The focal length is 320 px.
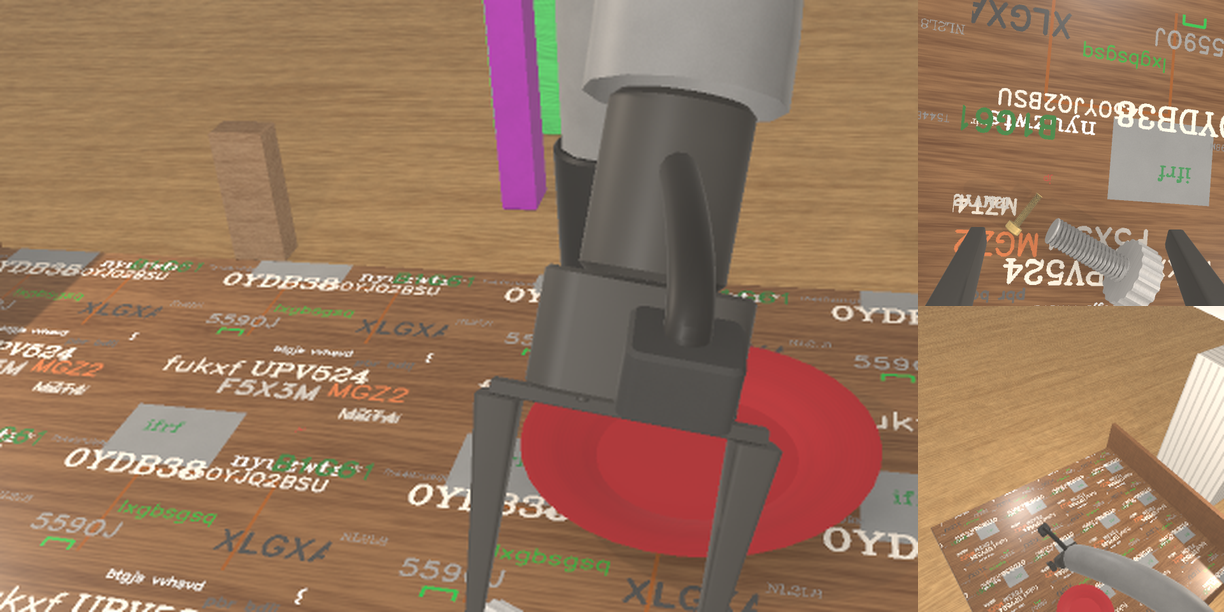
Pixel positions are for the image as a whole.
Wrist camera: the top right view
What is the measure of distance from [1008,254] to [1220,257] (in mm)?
144

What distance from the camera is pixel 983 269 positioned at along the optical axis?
0.614 ft

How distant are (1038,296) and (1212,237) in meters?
0.124

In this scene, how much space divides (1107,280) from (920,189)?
12.3cm

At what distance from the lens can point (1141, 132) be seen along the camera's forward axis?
212 millimetres

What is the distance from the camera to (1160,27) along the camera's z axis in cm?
21.7

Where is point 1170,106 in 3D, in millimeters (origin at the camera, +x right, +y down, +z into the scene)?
(66, -31, 218)

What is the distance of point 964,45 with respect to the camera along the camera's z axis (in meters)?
0.187

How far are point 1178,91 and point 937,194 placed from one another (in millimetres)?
168

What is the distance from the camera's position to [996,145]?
19.0 centimetres

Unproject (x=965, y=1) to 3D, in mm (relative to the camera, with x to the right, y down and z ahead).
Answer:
(-62, -91, 188)

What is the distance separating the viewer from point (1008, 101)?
192mm

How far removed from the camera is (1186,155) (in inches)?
8.66

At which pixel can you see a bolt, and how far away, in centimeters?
(1022, 216), 18.6 centimeters

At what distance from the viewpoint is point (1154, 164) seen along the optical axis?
0.214 metres
